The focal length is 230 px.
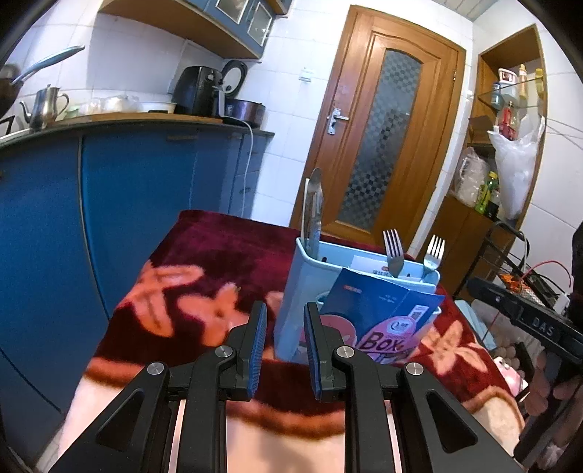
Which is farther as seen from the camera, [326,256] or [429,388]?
[326,256]

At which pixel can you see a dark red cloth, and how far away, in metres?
(219, 262), 0.322 metres

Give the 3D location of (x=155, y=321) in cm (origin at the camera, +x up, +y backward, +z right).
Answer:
(-9.6, -21.2, -15.5)

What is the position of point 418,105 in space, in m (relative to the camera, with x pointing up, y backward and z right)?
(0.842, -1.097, 0.807)

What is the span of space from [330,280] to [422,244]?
4.652 feet

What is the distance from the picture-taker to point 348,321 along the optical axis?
18.1 centimetres

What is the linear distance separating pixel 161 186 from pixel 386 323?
712 mm

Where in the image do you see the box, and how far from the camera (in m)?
(303, 292), 0.187 m

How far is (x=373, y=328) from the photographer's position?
7.24 inches

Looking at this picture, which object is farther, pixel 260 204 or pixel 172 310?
pixel 260 204

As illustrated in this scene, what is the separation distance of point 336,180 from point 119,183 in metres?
1.23

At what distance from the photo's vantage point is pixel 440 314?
1.105 feet

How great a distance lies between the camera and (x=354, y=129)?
1.26 metres

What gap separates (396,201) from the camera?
136.8 cm

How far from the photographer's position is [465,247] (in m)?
0.82

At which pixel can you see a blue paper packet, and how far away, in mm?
(380, 310), 176 mm

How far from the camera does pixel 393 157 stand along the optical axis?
4.183ft

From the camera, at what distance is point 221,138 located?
876 millimetres

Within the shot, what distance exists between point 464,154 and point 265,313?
145.4 centimetres
